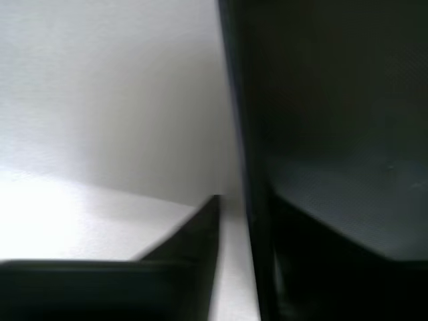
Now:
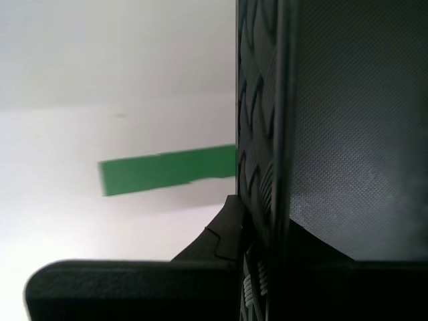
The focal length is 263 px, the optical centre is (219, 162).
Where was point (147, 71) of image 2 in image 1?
out of view
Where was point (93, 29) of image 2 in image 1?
out of view
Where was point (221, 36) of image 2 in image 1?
out of view
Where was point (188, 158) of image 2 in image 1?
out of view
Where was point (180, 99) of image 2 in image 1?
out of view
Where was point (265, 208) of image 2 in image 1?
on the gripper
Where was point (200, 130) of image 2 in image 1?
out of view
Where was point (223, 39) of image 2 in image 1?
out of view
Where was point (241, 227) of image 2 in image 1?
on the gripper
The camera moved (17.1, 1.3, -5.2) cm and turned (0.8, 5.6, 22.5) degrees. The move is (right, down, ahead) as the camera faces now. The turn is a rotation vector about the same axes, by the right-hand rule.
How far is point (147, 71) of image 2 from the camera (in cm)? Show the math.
Same point in image 1: out of view, so can't triangulate
Depth by eye ≈ 18.7 cm
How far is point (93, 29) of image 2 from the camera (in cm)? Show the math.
Same point in image 1: out of view, so can't triangulate
Depth by eye ≈ 17.5 cm
